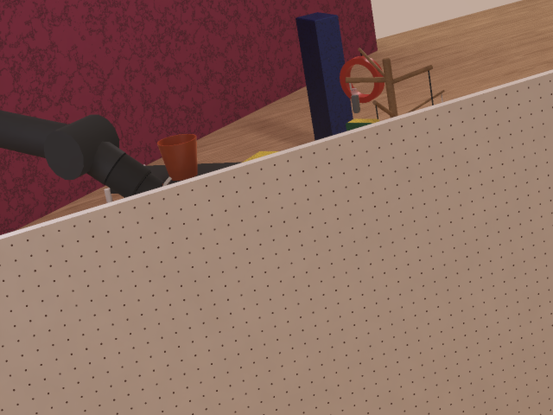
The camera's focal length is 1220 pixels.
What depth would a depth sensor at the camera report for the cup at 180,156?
around 2.58 m
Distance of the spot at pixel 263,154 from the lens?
around 2.59 m
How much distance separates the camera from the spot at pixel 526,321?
around 2.41 m
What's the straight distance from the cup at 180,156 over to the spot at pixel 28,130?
around 0.46 m
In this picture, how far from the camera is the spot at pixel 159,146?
around 2.59 m
